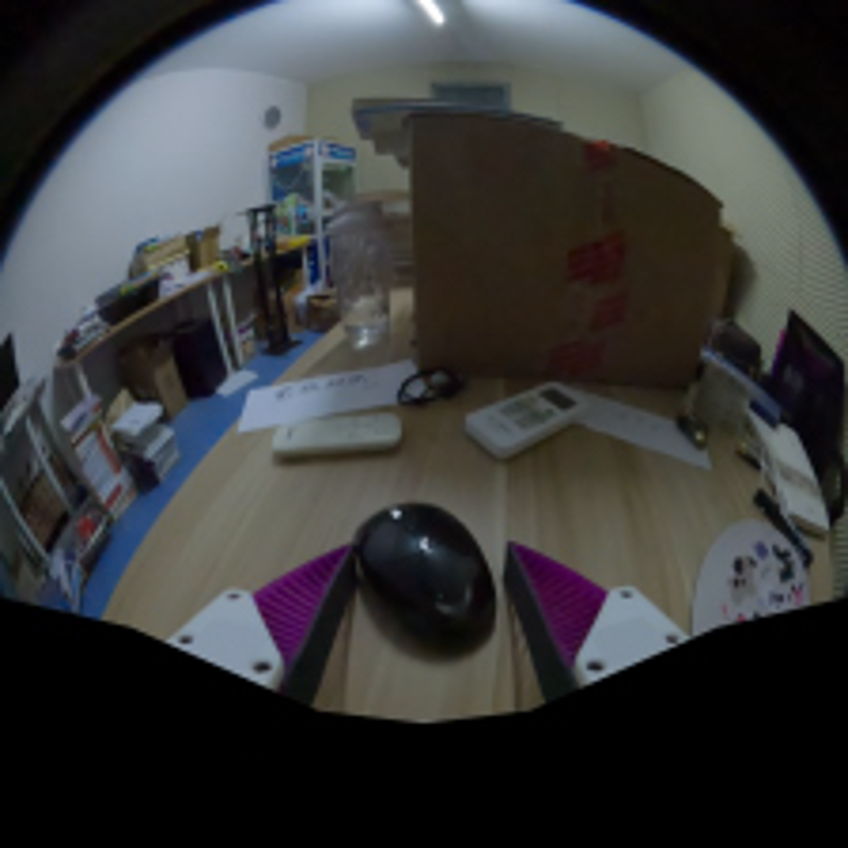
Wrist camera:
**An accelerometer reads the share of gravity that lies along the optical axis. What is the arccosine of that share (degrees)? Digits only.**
54

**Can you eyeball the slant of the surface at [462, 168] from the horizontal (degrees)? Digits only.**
89

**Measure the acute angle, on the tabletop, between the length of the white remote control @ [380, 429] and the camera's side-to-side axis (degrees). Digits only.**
7

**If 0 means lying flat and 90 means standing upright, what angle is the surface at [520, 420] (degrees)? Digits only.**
1

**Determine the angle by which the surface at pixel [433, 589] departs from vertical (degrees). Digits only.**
66

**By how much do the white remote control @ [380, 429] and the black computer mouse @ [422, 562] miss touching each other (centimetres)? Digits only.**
10.0

